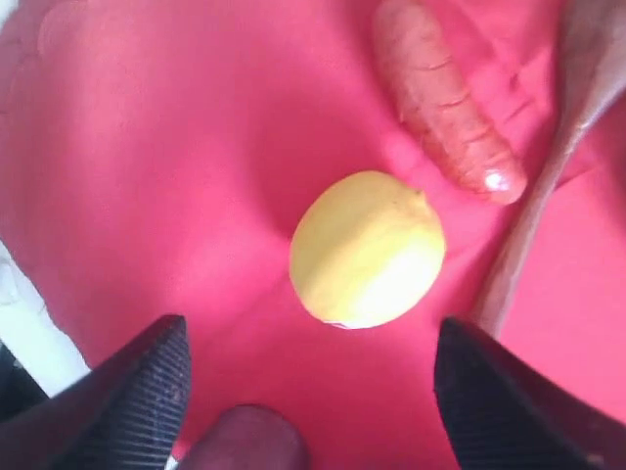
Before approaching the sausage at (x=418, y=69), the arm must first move 4.1cm to the right and 6.1cm up.
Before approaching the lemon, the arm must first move 2.0cm to the right and 0.3cm up.
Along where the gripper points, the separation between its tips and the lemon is 5.8cm.
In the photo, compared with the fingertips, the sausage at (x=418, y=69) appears higher.
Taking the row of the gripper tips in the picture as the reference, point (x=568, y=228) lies above it.
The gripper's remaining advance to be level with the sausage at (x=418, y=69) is 9.4cm.
